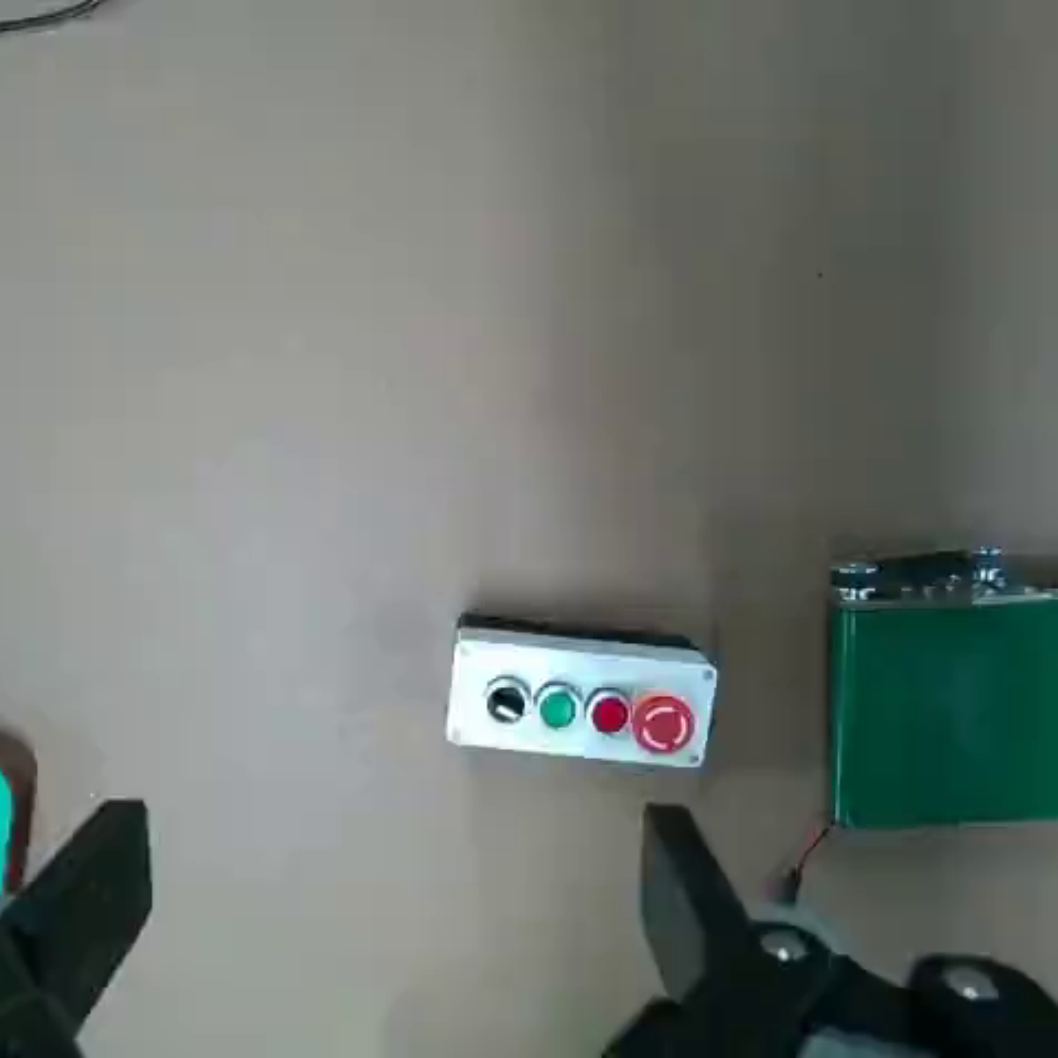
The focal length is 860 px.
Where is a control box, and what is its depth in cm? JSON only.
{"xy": [627, 699], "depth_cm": 54.6}
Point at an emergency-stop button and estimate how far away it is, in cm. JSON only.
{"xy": [666, 721], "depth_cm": 53.6}
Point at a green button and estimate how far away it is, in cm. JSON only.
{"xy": [558, 704], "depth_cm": 54.6}
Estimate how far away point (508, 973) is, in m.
0.66
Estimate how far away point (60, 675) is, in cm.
62.7
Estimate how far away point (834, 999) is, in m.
0.09
